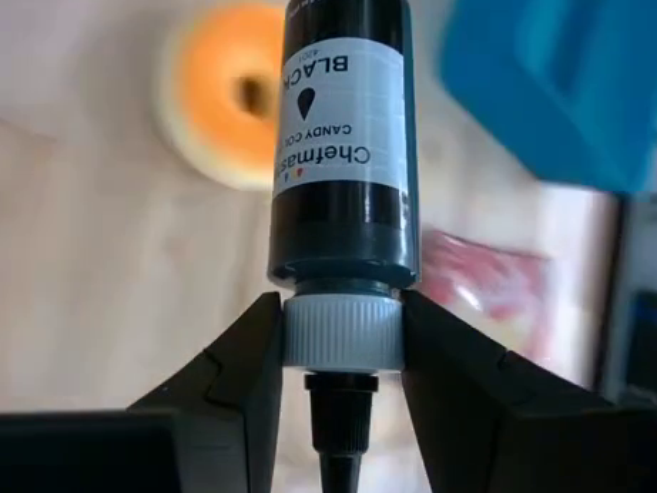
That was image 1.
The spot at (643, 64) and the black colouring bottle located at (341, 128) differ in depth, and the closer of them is the black colouring bottle located at (341, 128).
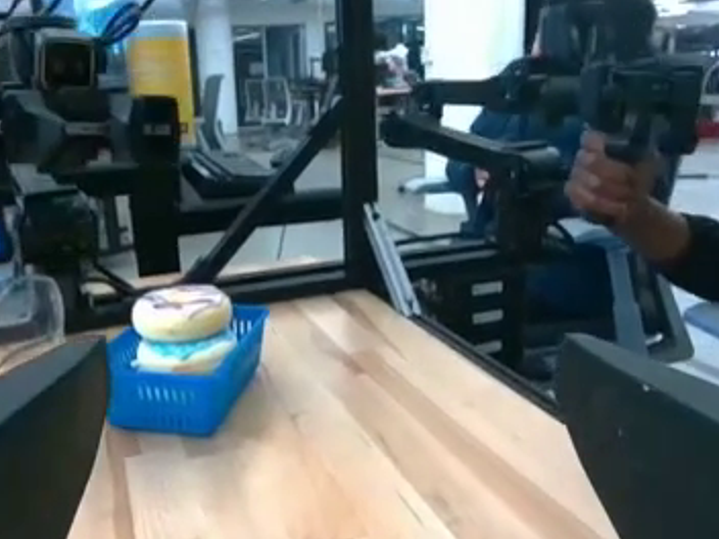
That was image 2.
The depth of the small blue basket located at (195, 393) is 48 cm.
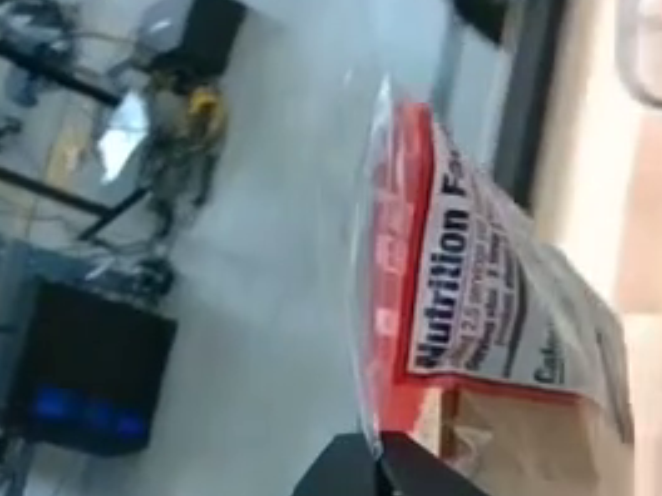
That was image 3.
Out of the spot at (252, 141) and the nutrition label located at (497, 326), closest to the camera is the nutrition label located at (497, 326).
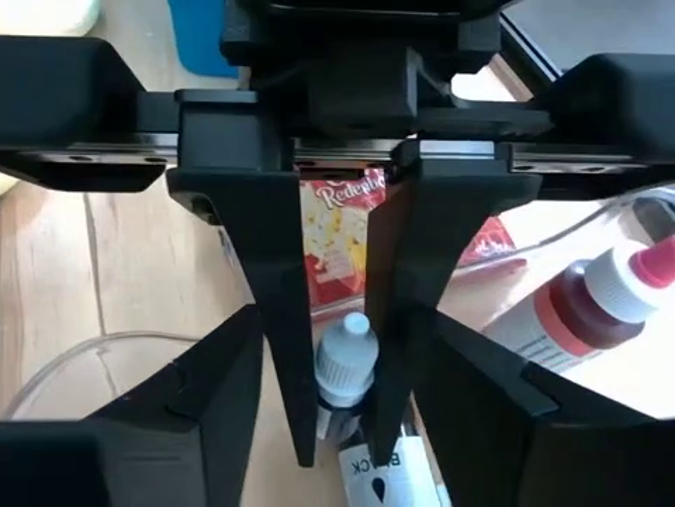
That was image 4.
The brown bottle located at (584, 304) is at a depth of 18 cm.
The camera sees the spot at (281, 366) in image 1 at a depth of 9 cm.
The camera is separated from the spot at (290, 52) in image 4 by 10 cm.
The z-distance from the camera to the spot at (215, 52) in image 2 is 408 cm.
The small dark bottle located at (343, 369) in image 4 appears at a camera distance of 11 cm.
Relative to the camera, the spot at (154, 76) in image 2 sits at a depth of 104 cm.
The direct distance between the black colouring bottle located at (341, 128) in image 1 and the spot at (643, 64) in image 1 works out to 40 cm.
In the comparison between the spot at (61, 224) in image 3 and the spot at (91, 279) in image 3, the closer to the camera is the spot at (91, 279) in image 3.
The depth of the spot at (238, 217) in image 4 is 10 cm.
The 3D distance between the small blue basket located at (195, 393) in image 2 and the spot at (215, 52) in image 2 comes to 397 cm.
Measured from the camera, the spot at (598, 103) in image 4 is 11 cm away.
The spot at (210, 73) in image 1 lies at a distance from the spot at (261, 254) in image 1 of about 9 cm.
